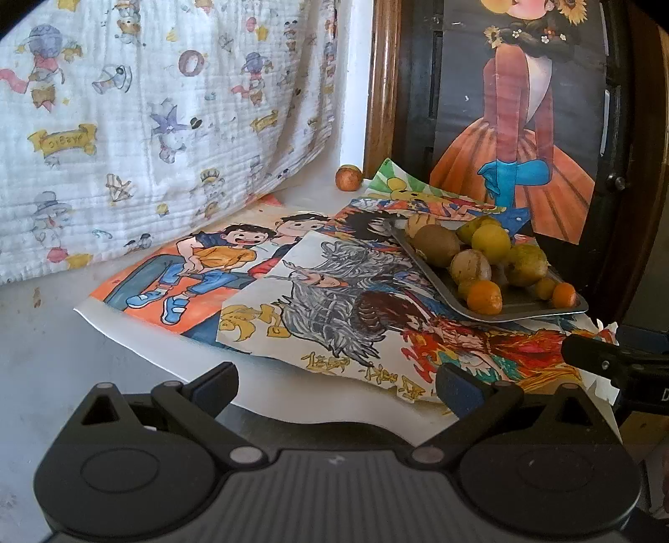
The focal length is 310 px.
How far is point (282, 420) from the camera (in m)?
0.167
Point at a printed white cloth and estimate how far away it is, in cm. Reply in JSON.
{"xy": [146, 117], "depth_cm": 23.8}
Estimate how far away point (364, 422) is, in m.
0.158
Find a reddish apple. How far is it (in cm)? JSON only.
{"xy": [348, 178], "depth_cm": 71.9}
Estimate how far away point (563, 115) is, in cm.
68.9
